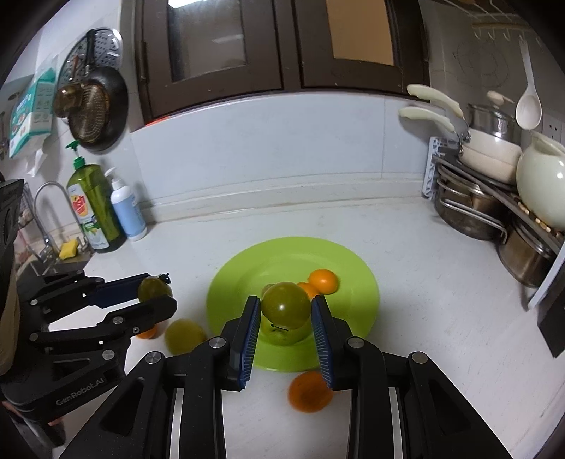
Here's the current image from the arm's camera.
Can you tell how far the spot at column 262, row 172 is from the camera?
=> Around 464 millimetres.
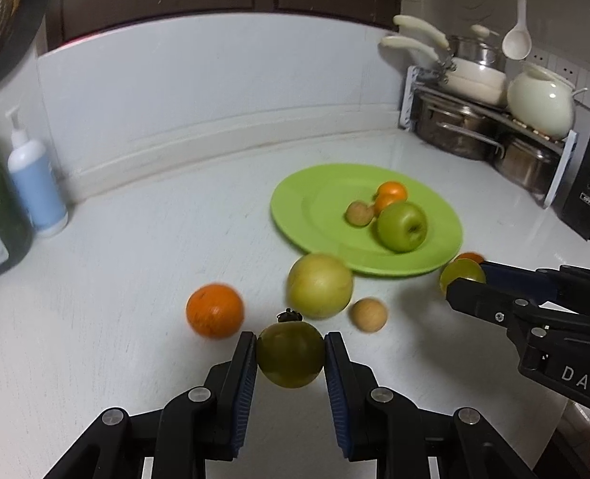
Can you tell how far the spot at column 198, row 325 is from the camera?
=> Around 184 millimetres.
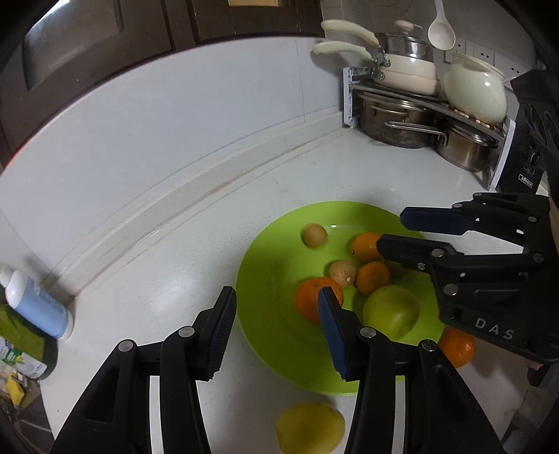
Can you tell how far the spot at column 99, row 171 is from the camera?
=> Around 215 millimetres.
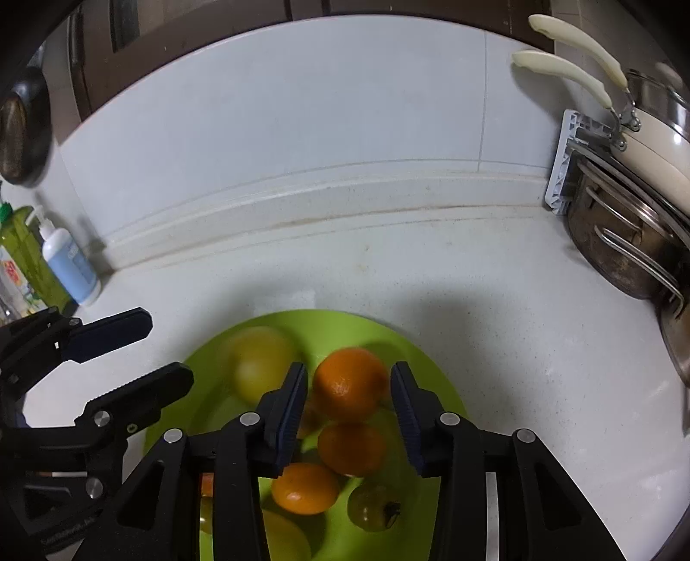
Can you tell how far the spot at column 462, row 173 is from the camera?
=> Around 292 millimetres.
